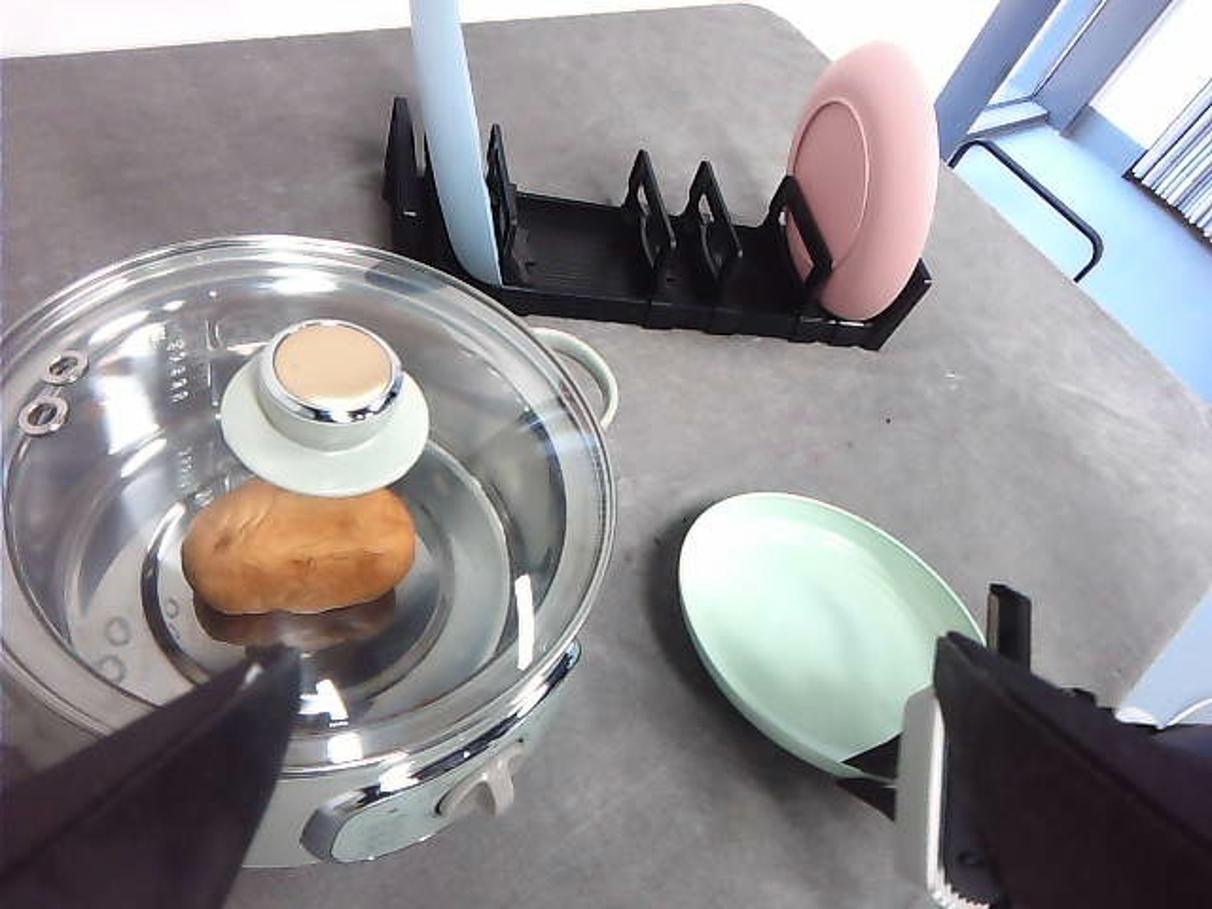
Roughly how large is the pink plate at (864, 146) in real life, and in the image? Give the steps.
True size: about 17.6 cm
Edge pixels: (840, 59), (899, 290)
Size in pixels = sqrt((899 - 840)^2 + (290 - 59)^2) = 238 px
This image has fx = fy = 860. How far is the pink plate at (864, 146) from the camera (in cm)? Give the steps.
Distance = focal length * true size / size in pixels = 860 * 17.6 / 238 = 63.6 cm
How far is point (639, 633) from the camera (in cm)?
49.8
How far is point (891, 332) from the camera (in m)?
0.718
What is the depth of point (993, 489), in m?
0.677
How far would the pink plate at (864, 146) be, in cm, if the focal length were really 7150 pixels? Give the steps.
Distance = focal length * true size / size in pixels = 7150 * 17.6 / 238 = 528.7 cm
